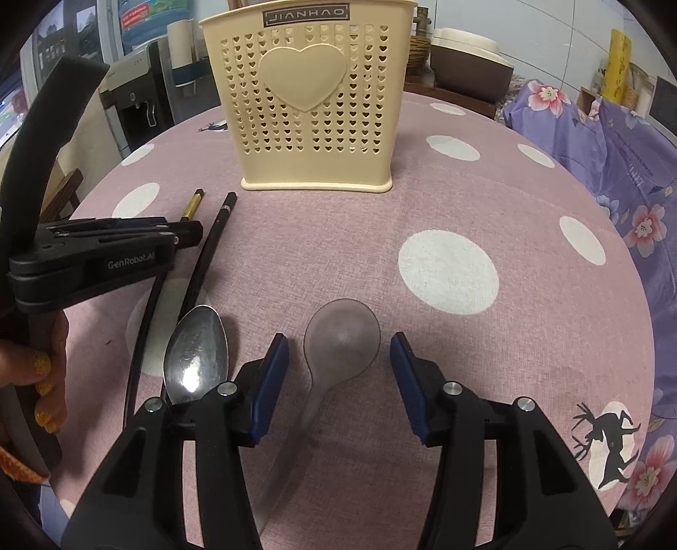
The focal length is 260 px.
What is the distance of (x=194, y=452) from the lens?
9.0 centimetres

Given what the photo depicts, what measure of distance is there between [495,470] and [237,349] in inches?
5.85

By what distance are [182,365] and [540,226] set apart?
0.291m

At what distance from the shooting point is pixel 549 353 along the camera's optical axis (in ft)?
0.383

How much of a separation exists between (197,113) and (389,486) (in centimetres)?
105.4

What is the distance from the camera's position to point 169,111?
590 mm

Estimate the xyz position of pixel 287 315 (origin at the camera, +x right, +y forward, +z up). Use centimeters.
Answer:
(-2.8, 13.9, -2.3)

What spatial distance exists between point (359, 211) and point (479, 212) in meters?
0.103

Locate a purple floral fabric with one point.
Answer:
(613, 169)

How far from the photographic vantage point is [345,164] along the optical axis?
0.622 ft

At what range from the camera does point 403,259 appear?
0.532 ft

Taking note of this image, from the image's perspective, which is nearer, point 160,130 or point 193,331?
point 193,331

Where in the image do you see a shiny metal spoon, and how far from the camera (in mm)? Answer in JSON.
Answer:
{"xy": [197, 356], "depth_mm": 108}

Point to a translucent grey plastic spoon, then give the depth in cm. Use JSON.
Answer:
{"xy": [340, 339], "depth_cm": 12.0}

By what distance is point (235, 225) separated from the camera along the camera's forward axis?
0.603ft

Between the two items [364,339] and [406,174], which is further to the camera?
[406,174]

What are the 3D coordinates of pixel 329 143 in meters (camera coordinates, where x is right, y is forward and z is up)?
(-0.007, 0.175, 0.095)

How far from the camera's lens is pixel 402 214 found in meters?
0.189

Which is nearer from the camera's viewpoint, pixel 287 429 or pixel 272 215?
pixel 287 429

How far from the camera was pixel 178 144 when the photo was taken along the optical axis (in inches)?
12.09
